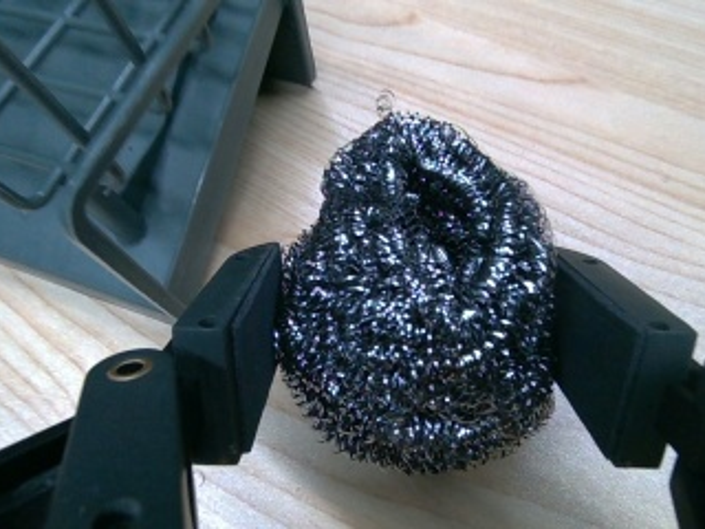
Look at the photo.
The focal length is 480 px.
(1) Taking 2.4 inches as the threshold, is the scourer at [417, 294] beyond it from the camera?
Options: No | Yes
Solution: Yes
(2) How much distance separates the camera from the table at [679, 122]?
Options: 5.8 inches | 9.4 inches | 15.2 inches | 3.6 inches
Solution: 5.8 inches
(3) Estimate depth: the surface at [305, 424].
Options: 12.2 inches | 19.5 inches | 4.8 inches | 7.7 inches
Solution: 4.8 inches
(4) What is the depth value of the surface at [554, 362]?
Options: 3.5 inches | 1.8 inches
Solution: 3.5 inches
